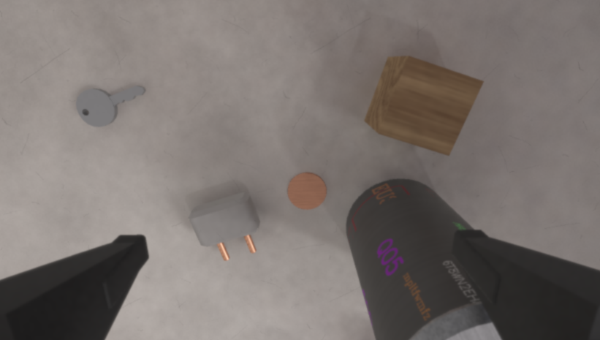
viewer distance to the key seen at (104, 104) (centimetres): 20
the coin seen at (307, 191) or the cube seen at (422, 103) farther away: coin
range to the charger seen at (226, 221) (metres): 0.21
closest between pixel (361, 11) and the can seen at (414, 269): can seen at (414, 269)
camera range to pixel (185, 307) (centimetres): 25
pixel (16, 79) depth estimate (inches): 8
